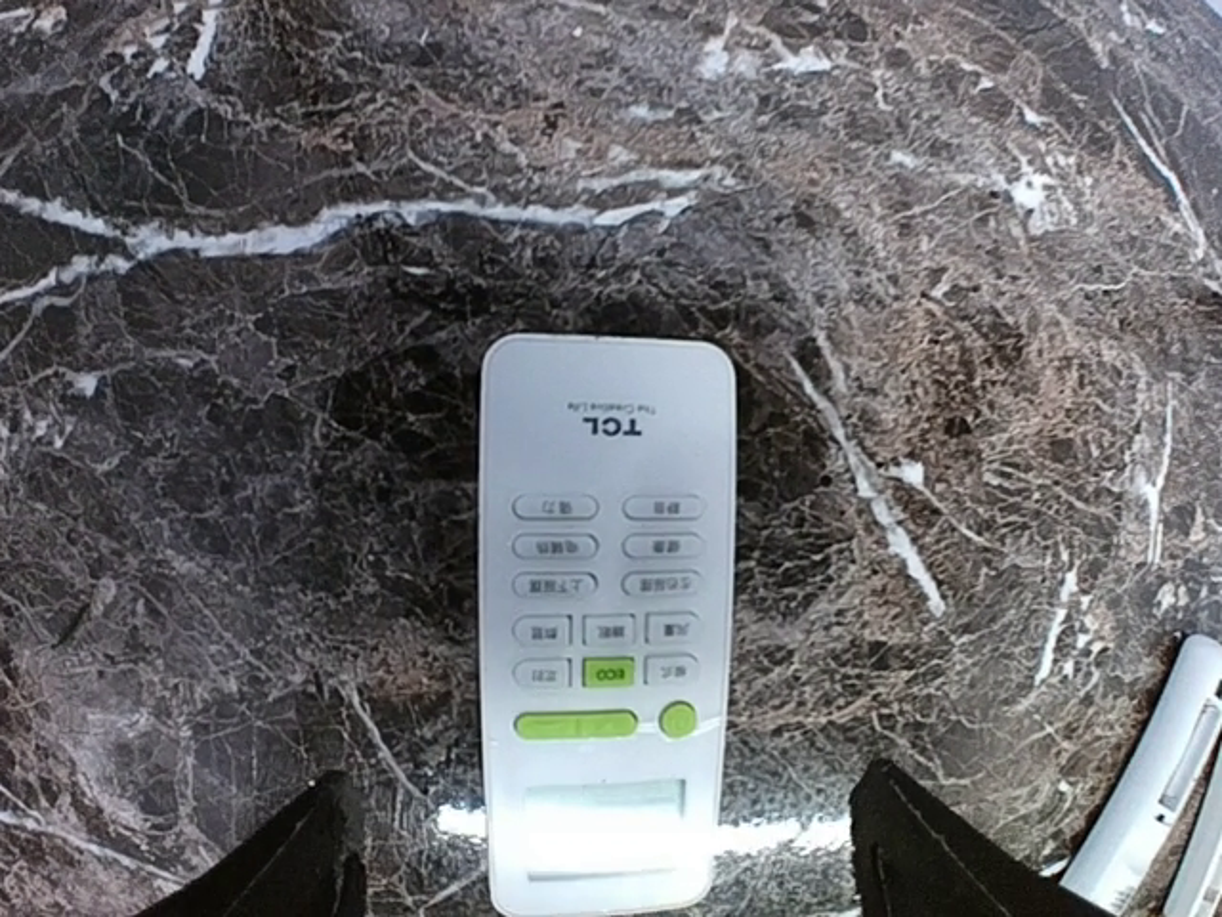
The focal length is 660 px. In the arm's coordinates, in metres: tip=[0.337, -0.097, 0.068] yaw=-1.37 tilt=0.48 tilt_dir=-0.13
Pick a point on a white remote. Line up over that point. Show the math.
White remote: pixel (604, 430)
Where the gripper would land: (576, 719)
Gap right in the picture ≈ 0.007 m
Gap up in the picture ≈ 0.062 m
Picture right, in the arm's axes = (cos(yaw), sin(yaw)) = (cos(-1.37), sin(-1.37)) = (0.199, -0.980)
Picture up, in the arm's axes = (-sin(yaw), cos(yaw)) = (0.980, 0.199)
Move = gap right * picture right + gap up * picture up = 0.007 * (0.199, -0.980) + 0.062 * (0.980, 0.199) = (0.062, 0.005) m
Goal = tip + move = (0.337, -0.097) + (0.062, 0.005) = (0.399, -0.092) m
Distance to move = sqrt(0.062^2 + 0.005^2) = 0.062 m
Lined up to begin with (within 0.02 m)? 0.062 >= 0.02, so no
